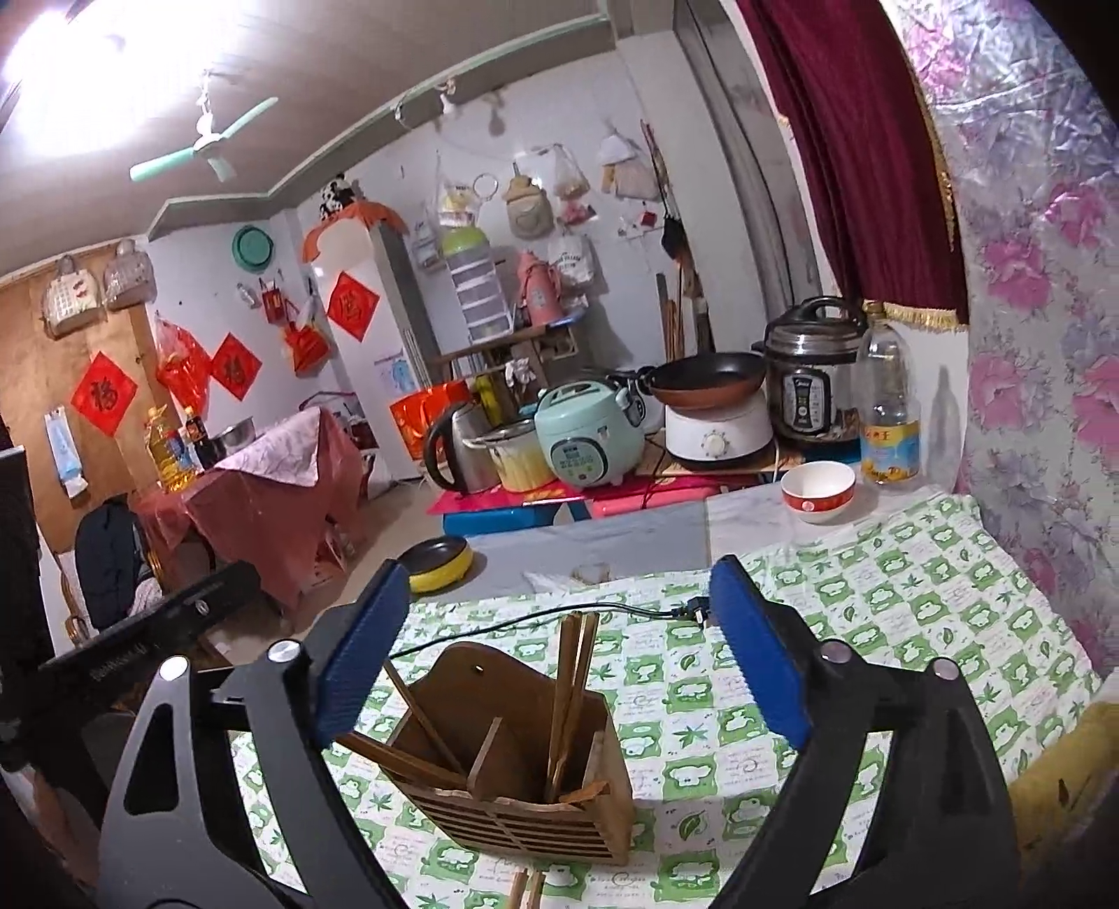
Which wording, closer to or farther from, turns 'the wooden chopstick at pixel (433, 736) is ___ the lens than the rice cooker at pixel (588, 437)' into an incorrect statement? Farther from
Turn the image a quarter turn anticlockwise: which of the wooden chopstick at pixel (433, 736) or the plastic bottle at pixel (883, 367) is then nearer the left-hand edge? The plastic bottle
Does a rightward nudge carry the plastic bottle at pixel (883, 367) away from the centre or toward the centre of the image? Away from the centre
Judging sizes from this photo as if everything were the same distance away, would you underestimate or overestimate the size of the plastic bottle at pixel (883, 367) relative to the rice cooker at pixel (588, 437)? Overestimate
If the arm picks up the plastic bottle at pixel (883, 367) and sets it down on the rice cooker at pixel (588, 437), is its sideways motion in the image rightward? No
